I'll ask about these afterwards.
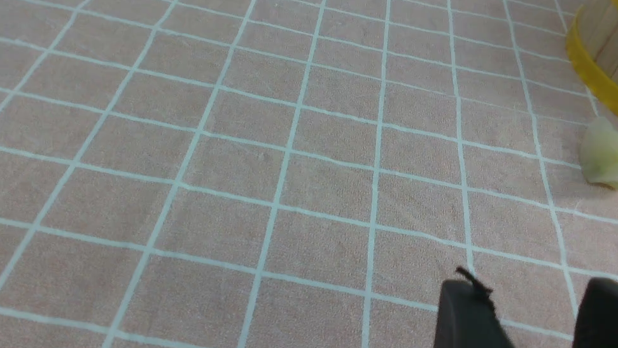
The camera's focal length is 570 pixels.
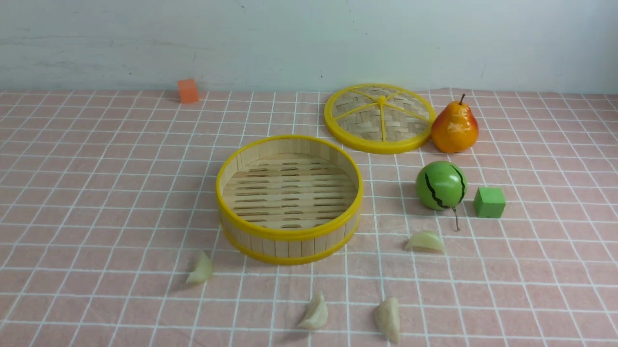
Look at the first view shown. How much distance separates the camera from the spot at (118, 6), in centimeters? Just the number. 36.5
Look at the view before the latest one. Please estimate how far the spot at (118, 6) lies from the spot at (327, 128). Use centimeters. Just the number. 15.9
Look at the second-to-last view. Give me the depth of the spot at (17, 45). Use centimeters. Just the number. 31.9
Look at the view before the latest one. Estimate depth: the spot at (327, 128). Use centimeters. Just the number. 32.0
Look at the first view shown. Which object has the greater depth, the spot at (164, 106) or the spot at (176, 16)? spot at (176, 16)
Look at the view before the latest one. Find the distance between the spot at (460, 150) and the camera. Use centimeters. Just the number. 33.0
